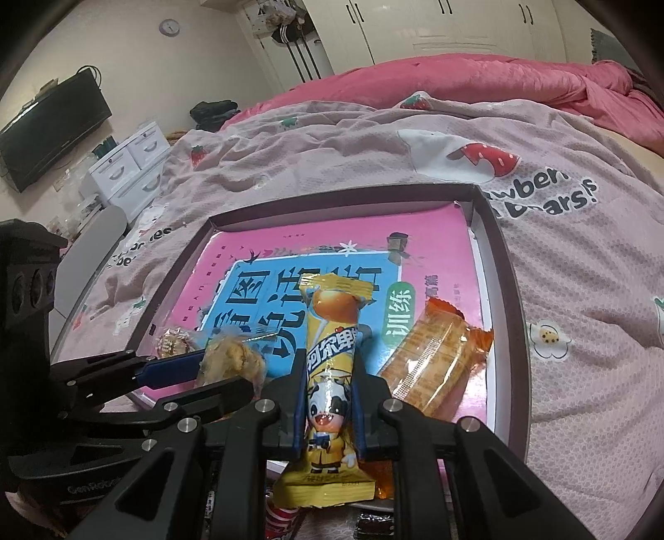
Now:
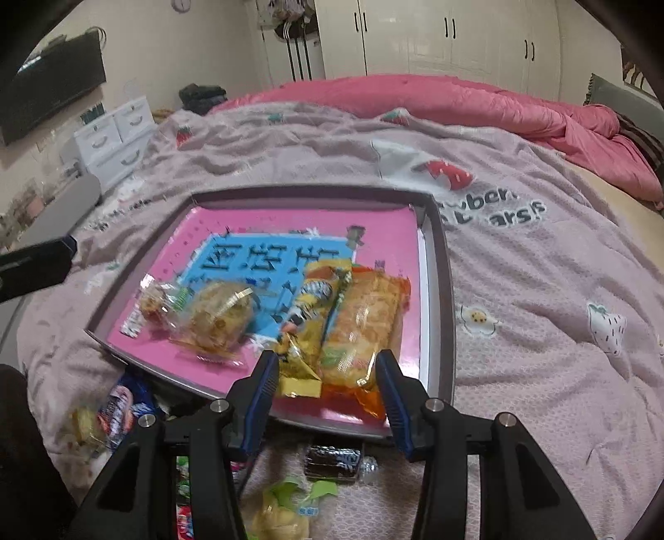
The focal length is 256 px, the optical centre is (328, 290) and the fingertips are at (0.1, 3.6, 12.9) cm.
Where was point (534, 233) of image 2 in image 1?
[593, 219]
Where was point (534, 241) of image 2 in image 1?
[595, 229]
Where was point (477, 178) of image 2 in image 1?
[522, 160]
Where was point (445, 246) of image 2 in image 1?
[505, 250]
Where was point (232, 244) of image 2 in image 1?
[259, 271]
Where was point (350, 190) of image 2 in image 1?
[385, 191]
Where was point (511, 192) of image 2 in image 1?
[561, 171]
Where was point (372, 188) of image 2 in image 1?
[409, 185]
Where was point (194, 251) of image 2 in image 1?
[219, 283]
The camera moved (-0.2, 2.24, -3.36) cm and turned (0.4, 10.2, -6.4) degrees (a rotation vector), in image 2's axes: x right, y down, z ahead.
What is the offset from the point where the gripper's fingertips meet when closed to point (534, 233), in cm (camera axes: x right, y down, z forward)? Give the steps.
Same point in image 1: (593, 219)
Lens distortion: too large to triangulate
Depth ≈ 19.4 cm
Right of the camera ≈ 21.2 cm
Down from the camera ≈ -5.9 cm
From the fingertips = (right, down, depth) - fingertips = (21.2, -5.9, 19.4) - (0.1, 3.6, 12.9) = (21.1, -9.5, 6.5) cm
Between the fingers? no
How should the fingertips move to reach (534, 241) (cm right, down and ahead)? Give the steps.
Same point in image 1: (595, 229)
Lens distortion: too large to triangulate
Depth ≈ 19.0 cm
Right of the camera ≈ 20.6 cm
Down from the camera ≈ -4.9 cm
From the fingertips = (right, down, depth) - fingertips = (20.6, -4.9, 19.0) - (0.1, 3.6, 12.9) = (20.5, -8.5, 6.1) cm
Between the fingers? no
